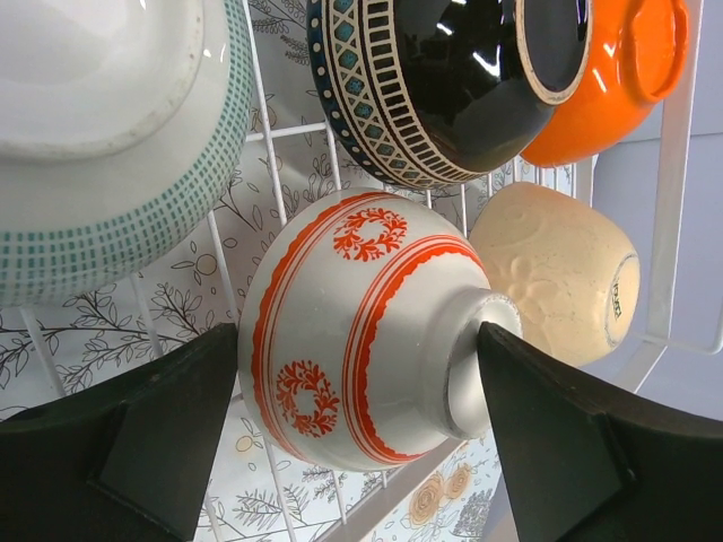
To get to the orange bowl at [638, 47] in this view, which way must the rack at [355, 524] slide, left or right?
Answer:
right
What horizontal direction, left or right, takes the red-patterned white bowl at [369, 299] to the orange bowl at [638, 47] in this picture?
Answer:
right
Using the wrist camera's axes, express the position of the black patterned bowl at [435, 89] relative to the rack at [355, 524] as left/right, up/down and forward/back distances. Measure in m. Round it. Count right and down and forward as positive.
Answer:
(+0.03, -0.17, -0.06)
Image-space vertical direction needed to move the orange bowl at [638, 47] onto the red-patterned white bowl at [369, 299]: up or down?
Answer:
down
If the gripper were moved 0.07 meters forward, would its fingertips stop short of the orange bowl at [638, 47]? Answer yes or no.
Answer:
Yes
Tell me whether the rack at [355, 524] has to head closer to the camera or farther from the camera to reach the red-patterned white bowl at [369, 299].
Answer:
closer
